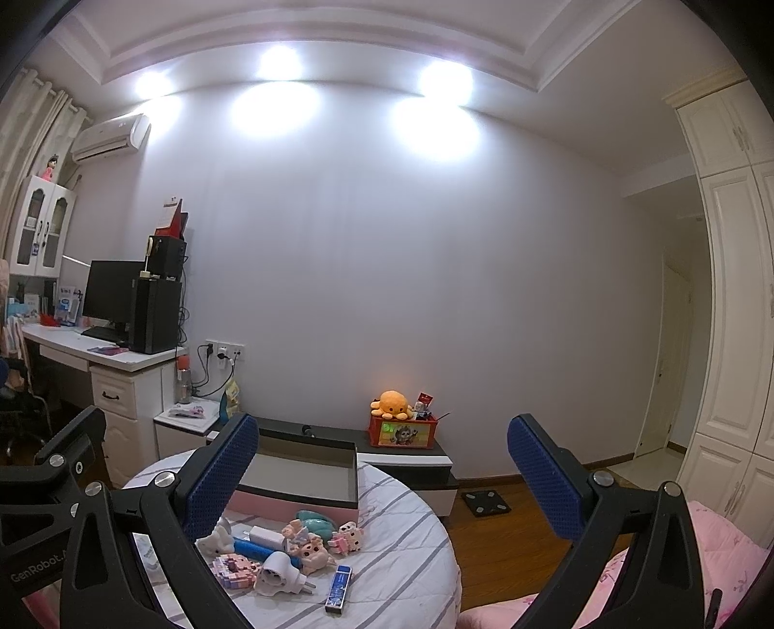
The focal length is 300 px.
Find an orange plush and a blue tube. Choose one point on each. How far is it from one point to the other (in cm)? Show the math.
Orange plush: pixel (391, 405), depth ≈ 143.0 cm
Blue tube: pixel (254, 551), depth ≈ 29.1 cm
Gap in the image plane ≈ 22.8 cm
Depth gap = 143.0 - 29.1 = 113.9 cm
Total distance = √(gap in the image plane² + depth gap²) = √(22.8² + 113.9²) = 116.2 cm
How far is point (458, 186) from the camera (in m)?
1.621
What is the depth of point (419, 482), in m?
1.297
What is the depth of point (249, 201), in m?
1.456
